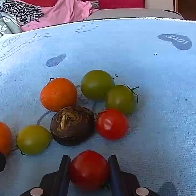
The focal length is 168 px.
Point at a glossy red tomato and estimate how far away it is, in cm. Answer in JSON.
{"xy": [89, 170], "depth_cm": 10.6}
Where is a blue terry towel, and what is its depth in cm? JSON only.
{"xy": [171, 103], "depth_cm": 15.9}
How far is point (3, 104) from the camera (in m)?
0.21
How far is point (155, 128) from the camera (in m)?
0.14
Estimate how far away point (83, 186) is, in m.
0.11
